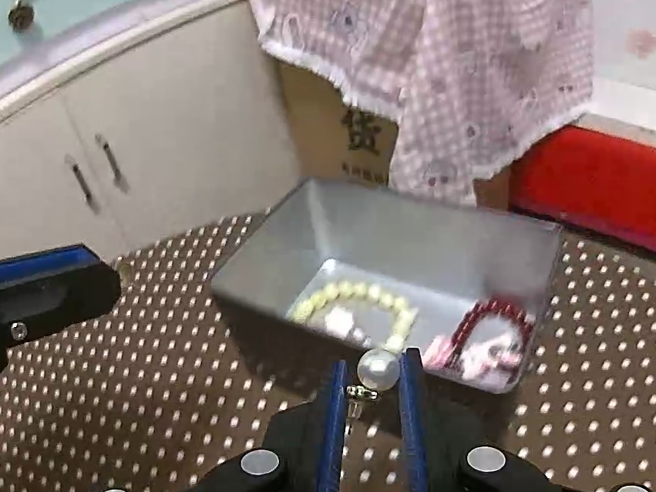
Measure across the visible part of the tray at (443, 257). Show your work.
Physical size ≈ 16.3 cm
Edges: (230, 257), (550, 287)
Size in pixels = sqrt((550 - 230)^2 + (287 - 257)^2) = 321 px
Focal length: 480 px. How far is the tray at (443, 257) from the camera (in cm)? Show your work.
Distance = focal length * physical size / size in pixels = 480 * 16.3 / 321 = 24.4 cm
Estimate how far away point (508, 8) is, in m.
0.836
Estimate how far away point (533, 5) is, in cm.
91.1
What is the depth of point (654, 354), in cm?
22.8
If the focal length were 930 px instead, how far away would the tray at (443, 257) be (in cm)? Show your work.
Distance = focal length * physical size / size in pixels = 930 * 16.3 / 321 = 47.2 cm
